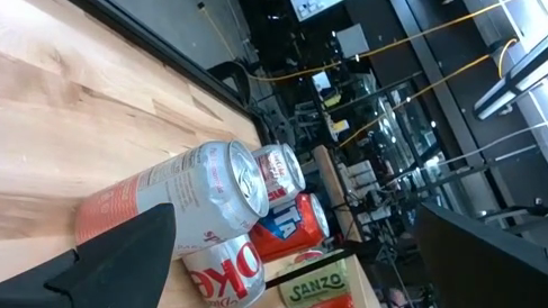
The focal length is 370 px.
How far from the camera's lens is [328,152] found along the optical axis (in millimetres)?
2013

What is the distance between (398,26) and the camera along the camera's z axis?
12.009 feet

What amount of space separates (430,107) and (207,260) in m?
3.675

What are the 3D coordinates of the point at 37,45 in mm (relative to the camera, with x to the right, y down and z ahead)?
(-182, -84, 273)

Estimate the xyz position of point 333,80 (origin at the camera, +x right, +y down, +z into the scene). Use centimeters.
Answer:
(56.4, -70.0, 349.8)

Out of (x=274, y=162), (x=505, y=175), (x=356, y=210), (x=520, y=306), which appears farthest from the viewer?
(x=505, y=175)

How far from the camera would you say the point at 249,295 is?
339mm

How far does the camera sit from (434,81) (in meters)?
3.615

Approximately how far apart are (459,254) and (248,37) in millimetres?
3754

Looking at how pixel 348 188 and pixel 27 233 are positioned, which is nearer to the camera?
pixel 27 233

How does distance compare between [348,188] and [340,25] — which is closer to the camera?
[348,188]

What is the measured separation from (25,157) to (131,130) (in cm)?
12.7

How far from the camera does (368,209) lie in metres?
2.151

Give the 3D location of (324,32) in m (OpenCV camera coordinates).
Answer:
(0.489, -1.184, 3.563)

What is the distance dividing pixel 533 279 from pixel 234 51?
12.453ft

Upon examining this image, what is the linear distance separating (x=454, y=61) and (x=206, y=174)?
3.968 metres

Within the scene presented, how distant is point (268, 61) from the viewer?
3.592 m

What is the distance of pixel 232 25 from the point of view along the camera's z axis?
3.642 metres

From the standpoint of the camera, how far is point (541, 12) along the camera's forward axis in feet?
9.918

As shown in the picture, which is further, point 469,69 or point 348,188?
point 469,69

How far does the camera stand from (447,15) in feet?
12.056

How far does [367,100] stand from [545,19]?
1.530 meters

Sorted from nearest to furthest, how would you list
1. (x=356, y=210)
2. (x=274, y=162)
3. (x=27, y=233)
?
(x=27, y=233)
(x=274, y=162)
(x=356, y=210)
